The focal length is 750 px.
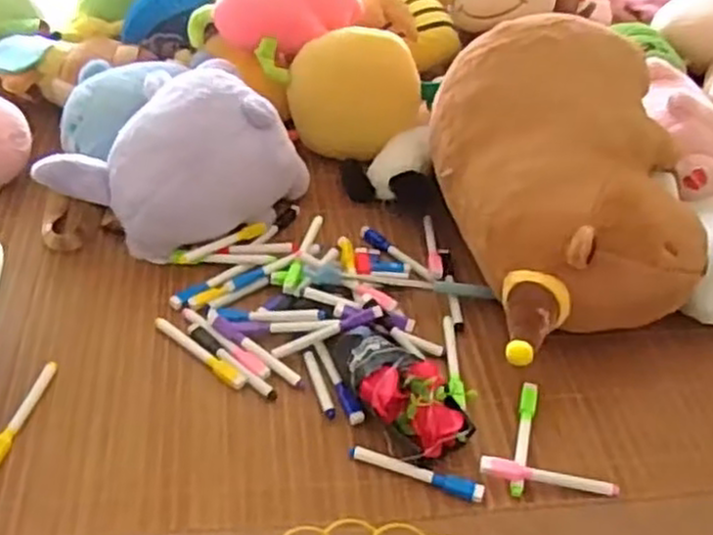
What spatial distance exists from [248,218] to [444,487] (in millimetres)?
349

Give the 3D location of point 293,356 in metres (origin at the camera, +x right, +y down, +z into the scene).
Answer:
(-0.058, 0.082, 0.694)

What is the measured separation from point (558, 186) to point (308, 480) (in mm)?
340

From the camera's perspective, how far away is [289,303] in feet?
2.424

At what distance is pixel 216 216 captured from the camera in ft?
2.540

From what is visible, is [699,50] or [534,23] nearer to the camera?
[534,23]

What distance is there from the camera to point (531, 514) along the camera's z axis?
0.601 metres

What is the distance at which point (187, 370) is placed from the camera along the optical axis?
679mm

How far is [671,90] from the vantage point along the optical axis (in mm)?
879

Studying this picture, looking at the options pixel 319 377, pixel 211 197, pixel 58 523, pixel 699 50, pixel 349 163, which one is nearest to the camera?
pixel 58 523

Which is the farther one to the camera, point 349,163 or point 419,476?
point 349,163

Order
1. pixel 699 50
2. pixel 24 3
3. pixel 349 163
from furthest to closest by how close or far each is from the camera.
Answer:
pixel 699 50 → pixel 24 3 → pixel 349 163

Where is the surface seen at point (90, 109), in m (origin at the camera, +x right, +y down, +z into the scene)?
(-0.295, -0.175, 0.826)

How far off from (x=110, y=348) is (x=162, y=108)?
0.245 meters

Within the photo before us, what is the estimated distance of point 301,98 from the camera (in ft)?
2.942

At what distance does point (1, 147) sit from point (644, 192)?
2.157 feet

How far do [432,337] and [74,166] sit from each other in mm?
397

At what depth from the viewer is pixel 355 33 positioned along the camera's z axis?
2.834 feet

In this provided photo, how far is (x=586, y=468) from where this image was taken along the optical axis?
0.653 m

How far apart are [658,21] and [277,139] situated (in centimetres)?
68.0

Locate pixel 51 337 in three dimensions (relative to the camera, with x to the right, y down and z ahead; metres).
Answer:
(-0.285, 0.066, 0.695)

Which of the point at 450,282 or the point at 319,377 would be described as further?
the point at 450,282

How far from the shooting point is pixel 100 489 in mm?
589
